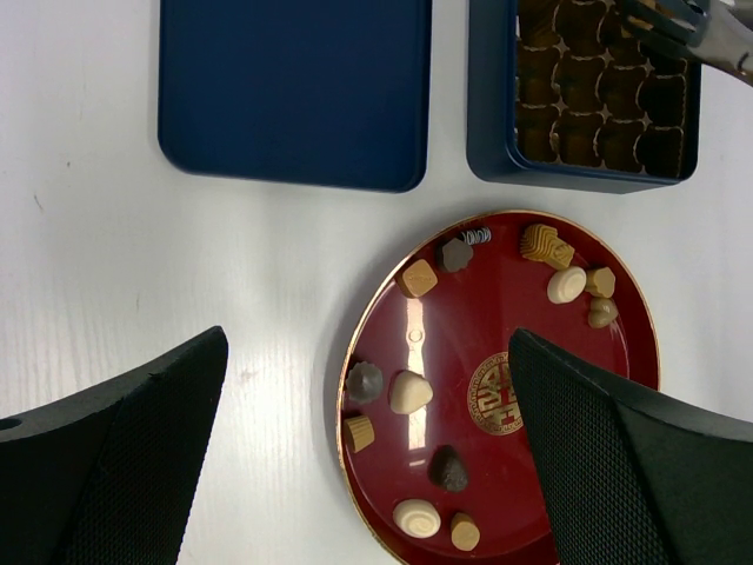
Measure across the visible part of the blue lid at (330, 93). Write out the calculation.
Physical size ≈ 19.0 cm
Opposite edges: (160, 89), (427, 96)
Apparent size = √((427 - 160)² + (96 - 89)²) = 267 px
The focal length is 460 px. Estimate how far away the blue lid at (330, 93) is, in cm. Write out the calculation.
Depth = focal length · physical size / apparent size = 460 · 19.0 / 267 = 32.7 cm
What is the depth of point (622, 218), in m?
0.428
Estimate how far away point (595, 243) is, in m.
0.387
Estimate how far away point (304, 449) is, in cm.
33.6
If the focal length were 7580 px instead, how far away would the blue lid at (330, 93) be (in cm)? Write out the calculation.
Depth = focal length · physical size / apparent size = 7580 · 19.0 / 267 = 539.4 cm
